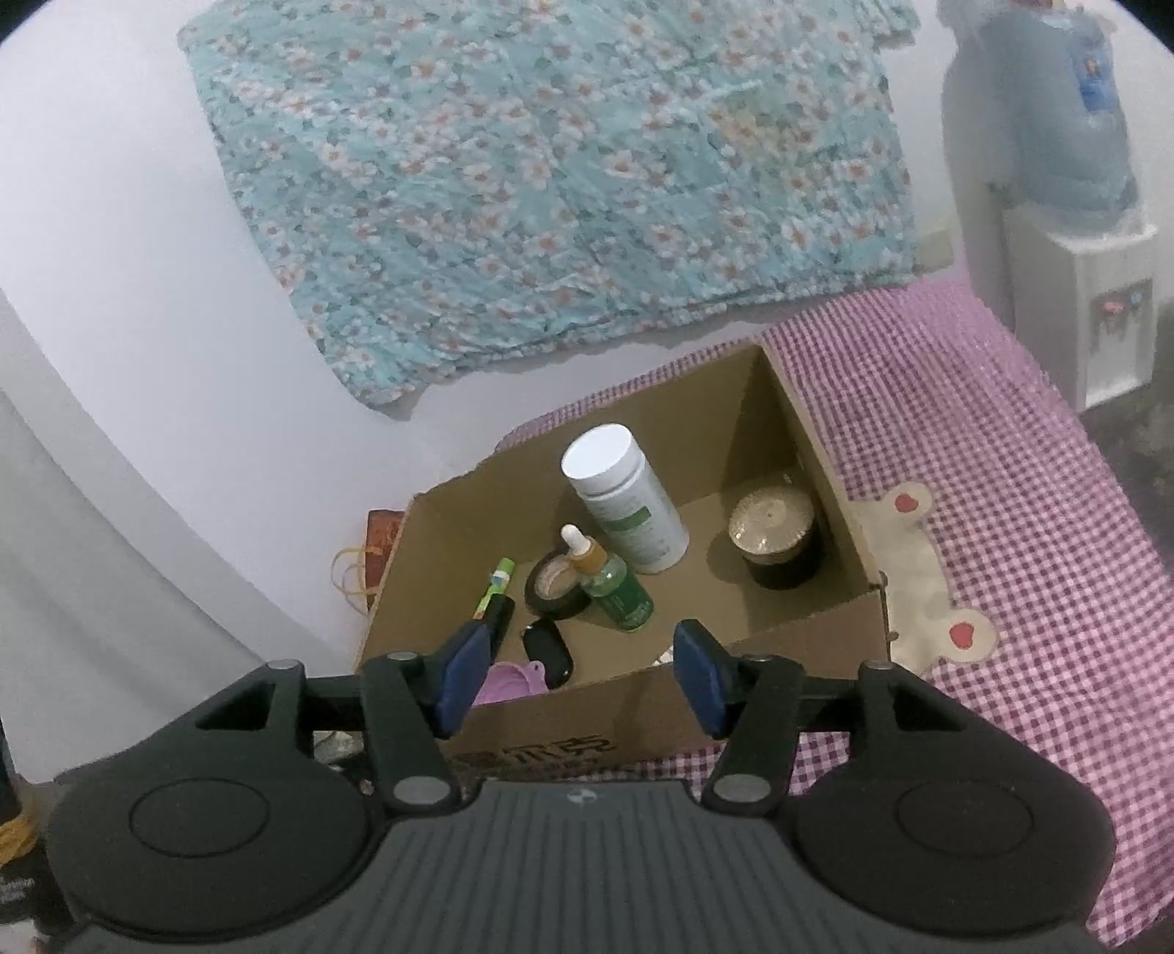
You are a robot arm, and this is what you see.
Could you tell me how long the white bottle at (605, 465) is in the real world (centimeters)? Answer in a sentence.
Answer:
The object referred to as the white bottle at (605, 465) is roughly 11.0cm long.
How far does the cardboard box at (723, 428) sit from the gold lid at (772, 521) (centimeters)? Answer in a sentence.
Answer:
The distance of the gold lid at (772, 521) from the cardboard box at (723, 428) is about 8.9cm.
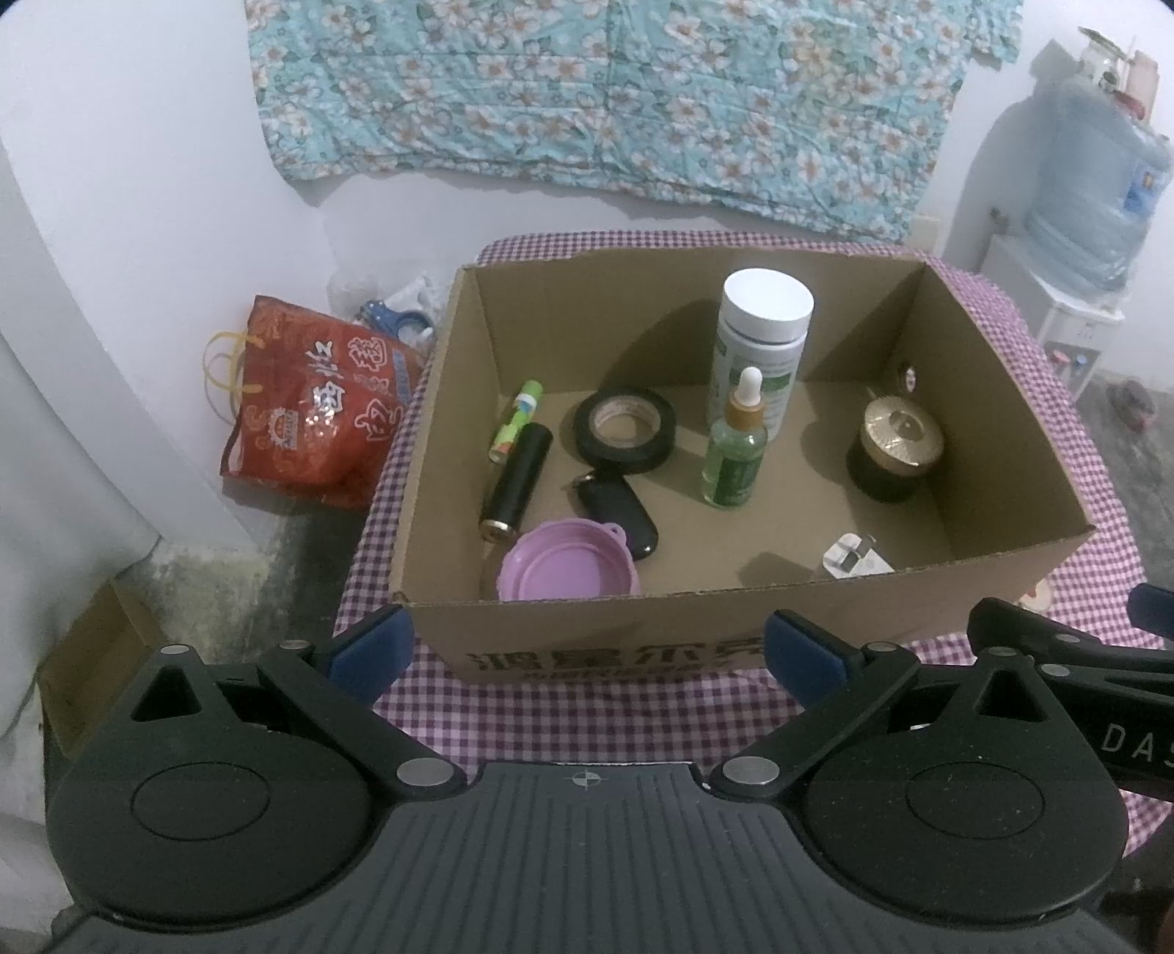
How far does the black tape roll at (629, 455) sit from the green dropper bottle at (735, 452) (centimeters)? Answer in a sentence.
Answer:
The distance of the green dropper bottle at (735, 452) from the black tape roll at (629, 455) is about 6.9cm.
